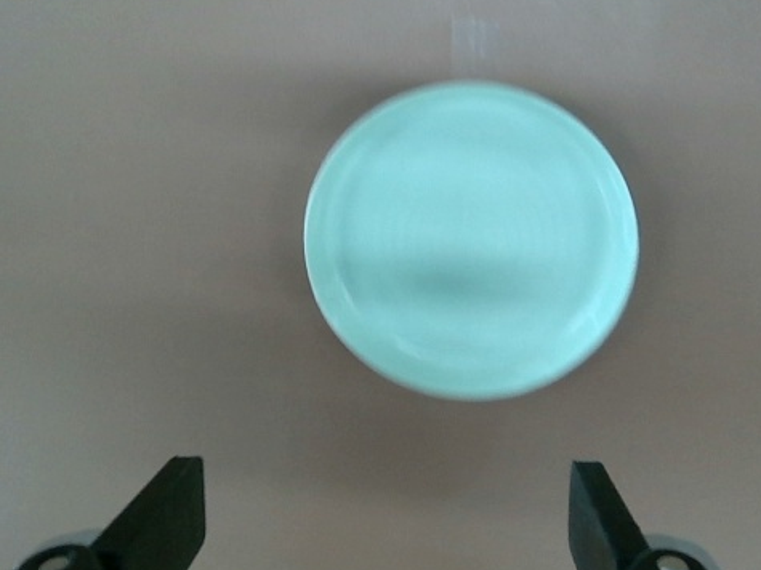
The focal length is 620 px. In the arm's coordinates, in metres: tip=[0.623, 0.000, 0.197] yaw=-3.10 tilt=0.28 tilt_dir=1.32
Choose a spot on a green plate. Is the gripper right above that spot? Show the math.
Green plate: pixel (471, 216)
Spot straight below the gripper: (438, 221)
Error right in the image ~ 0.019 m
Error up in the image ~ 0.002 m
Image right, in the arm's axes = (cos(yaw), sin(yaw)) = (cos(-3.10), sin(-3.10)) = (-0.999, -0.042)
Image up, in the arm's axes = (-sin(yaw), cos(yaw)) = (0.042, -0.999)
Move = error right * image right + error up * image up = 0.019 * (-0.999, -0.042) + 0.002 * (0.042, -0.999) = (-0.019, -0.003) m
Goal = tip + move = (0.623, 0.000) + (-0.019, -0.003) = (0.604, -0.003) m
Distance to move = sqrt((-0.019)**2 + (-0.003)**2) = 0.019 m
Lined up (within 0.02 m)? 0.019 < 0.02, so yes
